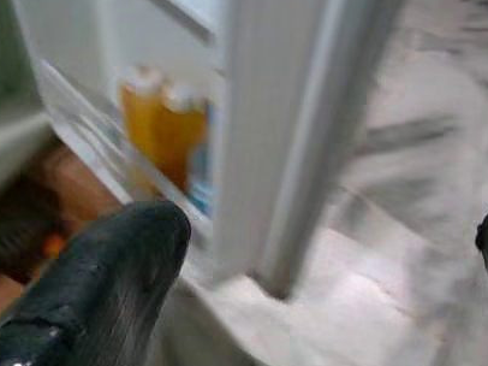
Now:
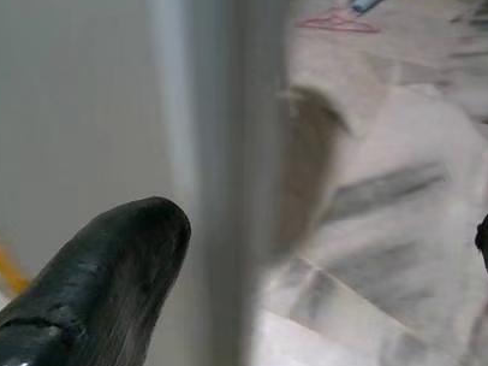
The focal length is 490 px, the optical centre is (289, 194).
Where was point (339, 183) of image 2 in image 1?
[369, 126]
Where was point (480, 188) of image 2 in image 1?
[487, 140]
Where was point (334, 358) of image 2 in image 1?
[369, 260]
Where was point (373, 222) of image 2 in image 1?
[398, 159]
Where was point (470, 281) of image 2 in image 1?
[479, 211]
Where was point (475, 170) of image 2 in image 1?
[483, 125]
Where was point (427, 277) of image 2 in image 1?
[444, 205]
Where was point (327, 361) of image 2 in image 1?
[363, 263]
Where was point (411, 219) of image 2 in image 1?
[430, 159]
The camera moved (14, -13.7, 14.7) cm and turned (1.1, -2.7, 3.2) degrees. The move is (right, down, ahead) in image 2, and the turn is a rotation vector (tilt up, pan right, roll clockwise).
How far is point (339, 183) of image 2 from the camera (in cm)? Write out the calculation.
Same point in image 1: (369, 126)
Lens distortion: small
Corrected for the turn = (369, 126) rotated by (-1.1, 2.7, -3.2) degrees = (389, 130)
Shift in y = 130 - 183 = -53 px
Pixels from centre = 130 - 194 = -64 px
Depth = (focal length * move down - pixels from centre * move ahead) / shift = (490 * (-13.7) - (-64) * 14.7) / (-53) = (-6713 - (-940.8)) / (-53) = -5772.2 / (-53) = 108.9 cm
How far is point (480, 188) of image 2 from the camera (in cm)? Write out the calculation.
Same point in image 1: (487, 140)
Lens distortion: small
Corrected for the turn = (487, 140) rotated by (-1.1, 2.7, -3.2) degrees = (511, 137)
Shift in y = 137 - 188 = -51 px
Pixels from centre = 137 - 194 = -57 px
Depth = (focal length * move down - pixels from centre * move ahead) / shift = (490 * (-13.7) - (-57) * 14.7) / (-51) = (-6713 - (-837.9)) / (-51) = -5875.1 / (-51) = 115.2 cm
